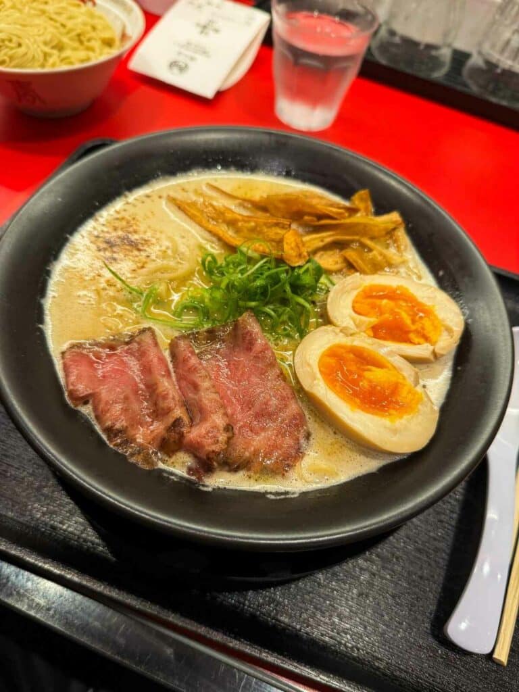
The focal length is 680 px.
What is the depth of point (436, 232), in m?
0.298
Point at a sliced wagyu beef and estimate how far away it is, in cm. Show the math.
Location: (254, 397)
Endpoints: (226, 324), (283, 471)
Apparent size = sqrt((283 - 226)^2 + (471 - 324)^2) = 158 px
Physical size: about 5.6 cm
Distance from the camera = focal length * physical size / apparent size = 680 * 5.6 / 158 = 24.1 cm
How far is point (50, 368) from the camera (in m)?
0.239
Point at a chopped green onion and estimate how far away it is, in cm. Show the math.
Location: (244, 292)
Endpoints: (130, 292), (327, 292)
Apparent size = 327 - 130 = 197 px
Physical size: about 7.9 cm
Distance from the camera = focal length * physical size / apparent size = 680 * 7.9 / 197 = 27.3 cm
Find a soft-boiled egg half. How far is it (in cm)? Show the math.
Location: (366, 390)
Endpoints: (303, 340), (430, 438)
Apparent size = sqrt((430 - 303)^2 + (438 - 340)^2) = 160 px
Physical size: about 5.8 cm
Distance from the camera = focal length * physical size / apparent size = 680 * 5.8 / 160 = 24.6 cm
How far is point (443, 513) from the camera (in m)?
0.256
